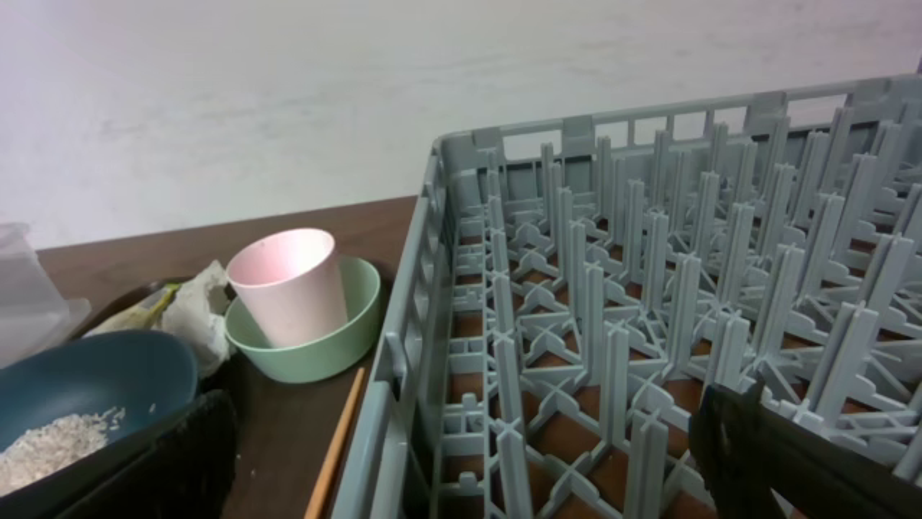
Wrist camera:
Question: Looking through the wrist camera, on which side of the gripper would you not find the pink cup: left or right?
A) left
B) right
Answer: B) right

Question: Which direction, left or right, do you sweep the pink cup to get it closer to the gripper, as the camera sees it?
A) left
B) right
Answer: B) right

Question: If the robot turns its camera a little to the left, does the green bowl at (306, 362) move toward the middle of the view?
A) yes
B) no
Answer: A) yes

